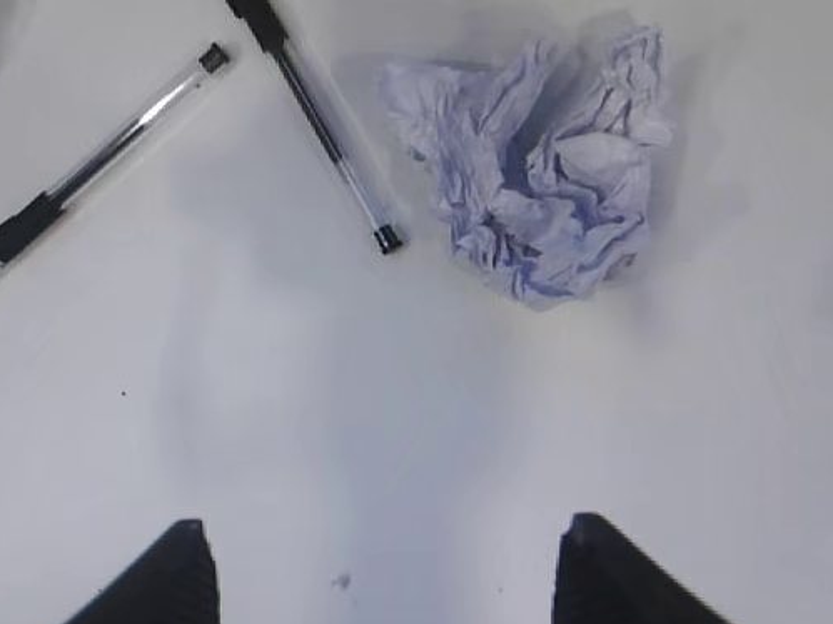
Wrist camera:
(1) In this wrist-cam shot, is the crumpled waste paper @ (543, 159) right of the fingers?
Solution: Yes.
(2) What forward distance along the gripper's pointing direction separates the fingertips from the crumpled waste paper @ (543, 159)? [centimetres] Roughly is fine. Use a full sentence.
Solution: For the fingertips to be even with the crumpled waste paper @ (543, 159), the arm must advance 16 centimetres.
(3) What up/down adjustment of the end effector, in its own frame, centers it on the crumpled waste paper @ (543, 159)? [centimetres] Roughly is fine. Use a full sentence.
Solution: For the arm to point straight at the crumpled waste paper @ (543, 159), its up/down shift in gripper coordinates is 3 centimetres up.
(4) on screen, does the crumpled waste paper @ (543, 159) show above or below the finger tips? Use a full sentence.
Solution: The crumpled waste paper @ (543, 159) appears above the finger tips in the 2D image.
